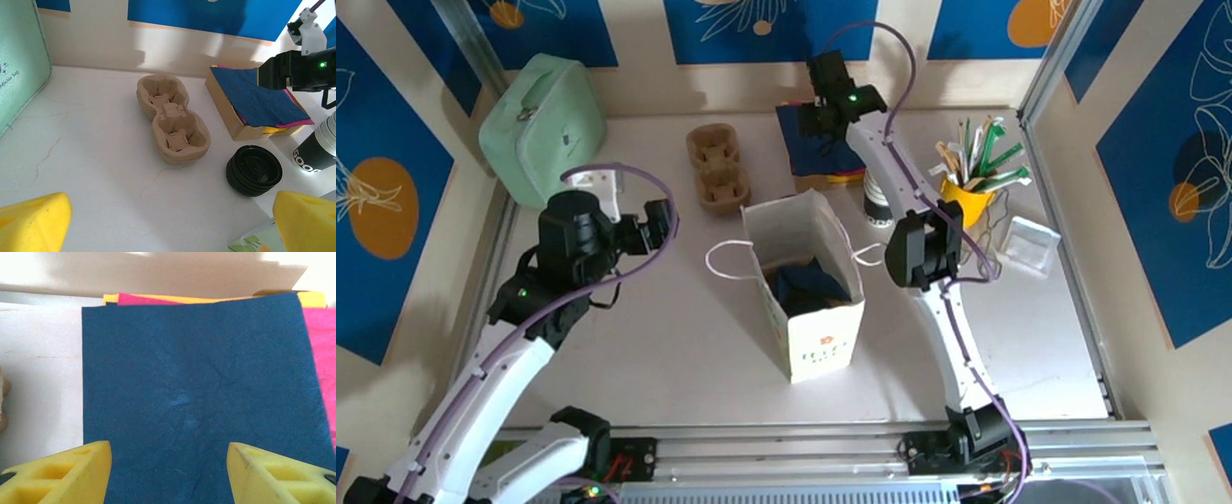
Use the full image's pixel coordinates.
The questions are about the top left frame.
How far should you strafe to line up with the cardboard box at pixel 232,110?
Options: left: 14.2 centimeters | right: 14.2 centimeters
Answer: right: 14.2 centimeters
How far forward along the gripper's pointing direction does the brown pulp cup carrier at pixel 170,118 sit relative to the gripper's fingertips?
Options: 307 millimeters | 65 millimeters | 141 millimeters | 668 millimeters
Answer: 307 millimeters
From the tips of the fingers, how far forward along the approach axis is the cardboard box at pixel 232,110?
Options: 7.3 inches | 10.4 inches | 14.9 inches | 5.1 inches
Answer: 14.9 inches
